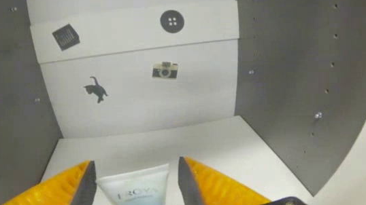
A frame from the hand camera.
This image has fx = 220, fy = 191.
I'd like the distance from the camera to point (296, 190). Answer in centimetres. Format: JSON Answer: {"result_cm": 24.3}
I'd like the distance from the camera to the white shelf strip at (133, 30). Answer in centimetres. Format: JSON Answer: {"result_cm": 32.6}
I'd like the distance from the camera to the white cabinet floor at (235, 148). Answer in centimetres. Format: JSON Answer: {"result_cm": 34.1}
